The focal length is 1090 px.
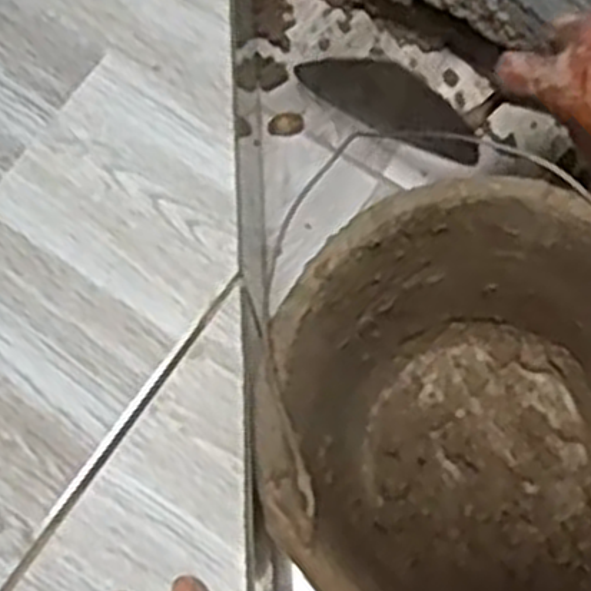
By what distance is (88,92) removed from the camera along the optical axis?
1.806 ft

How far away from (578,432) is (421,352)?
0.358 ft

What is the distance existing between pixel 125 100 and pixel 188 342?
5.02 inches

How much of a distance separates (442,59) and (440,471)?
284mm

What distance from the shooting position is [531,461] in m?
0.66

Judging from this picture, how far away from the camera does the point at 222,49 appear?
0.55m

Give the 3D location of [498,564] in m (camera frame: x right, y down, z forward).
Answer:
(0.120, 0.158, 0.635)

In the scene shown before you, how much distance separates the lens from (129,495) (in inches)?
19.54

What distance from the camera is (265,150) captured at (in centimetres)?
73.7

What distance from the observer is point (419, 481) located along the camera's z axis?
652 millimetres

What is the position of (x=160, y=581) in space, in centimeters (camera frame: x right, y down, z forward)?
(-5.7, 12.4, 48.7)

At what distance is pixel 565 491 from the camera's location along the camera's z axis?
65.5cm

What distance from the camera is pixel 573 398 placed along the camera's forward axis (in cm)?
66.3

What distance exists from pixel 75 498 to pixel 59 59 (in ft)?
0.71

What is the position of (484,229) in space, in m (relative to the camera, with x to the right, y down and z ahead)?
(0.103, -0.036, 0.585)

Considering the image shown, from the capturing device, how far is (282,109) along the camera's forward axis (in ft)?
2.47
